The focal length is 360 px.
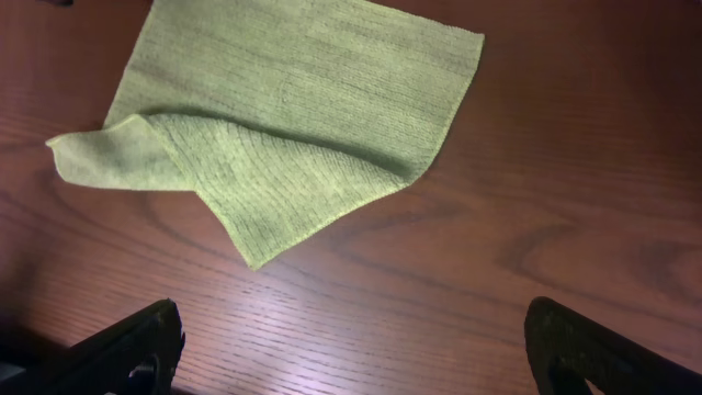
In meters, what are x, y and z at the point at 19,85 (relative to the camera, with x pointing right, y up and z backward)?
(-0.341, 0.115, -0.366)

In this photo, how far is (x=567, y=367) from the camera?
7.9 cm

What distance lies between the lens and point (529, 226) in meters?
0.27

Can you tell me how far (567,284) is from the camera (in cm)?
26.5

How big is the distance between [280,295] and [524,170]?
0.735 ft

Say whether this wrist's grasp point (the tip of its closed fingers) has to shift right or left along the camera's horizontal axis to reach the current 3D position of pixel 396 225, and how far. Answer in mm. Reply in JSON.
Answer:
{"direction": "right", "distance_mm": 40}

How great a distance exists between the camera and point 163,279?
12.85 inches

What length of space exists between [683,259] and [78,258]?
1.679 feet

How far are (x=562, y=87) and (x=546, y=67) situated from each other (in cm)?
1.9

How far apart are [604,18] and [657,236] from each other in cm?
16.8

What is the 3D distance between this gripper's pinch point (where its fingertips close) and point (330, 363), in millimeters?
227

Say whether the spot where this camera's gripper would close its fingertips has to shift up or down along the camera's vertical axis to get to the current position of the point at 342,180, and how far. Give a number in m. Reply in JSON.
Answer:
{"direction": "up", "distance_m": 0.047}

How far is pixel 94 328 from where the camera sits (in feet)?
1.11

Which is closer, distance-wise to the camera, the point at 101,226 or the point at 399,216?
the point at 399,216

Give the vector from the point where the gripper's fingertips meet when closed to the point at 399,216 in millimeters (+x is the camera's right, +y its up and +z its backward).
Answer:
(42, 18, -196)

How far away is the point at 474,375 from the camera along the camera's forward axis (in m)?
0.27

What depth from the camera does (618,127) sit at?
26.4 cm

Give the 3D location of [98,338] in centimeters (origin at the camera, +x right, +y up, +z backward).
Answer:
(-5.0, -2.8, -7.0)

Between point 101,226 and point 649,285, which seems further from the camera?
point 101,226

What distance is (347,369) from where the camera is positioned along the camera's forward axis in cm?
29.2

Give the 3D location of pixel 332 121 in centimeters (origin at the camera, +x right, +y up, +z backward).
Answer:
(-1.3, 6.3, -30.4)

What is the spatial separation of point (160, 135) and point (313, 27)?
163 millimetres

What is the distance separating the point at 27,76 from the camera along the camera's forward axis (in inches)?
14.37

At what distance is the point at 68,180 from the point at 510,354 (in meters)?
0.43
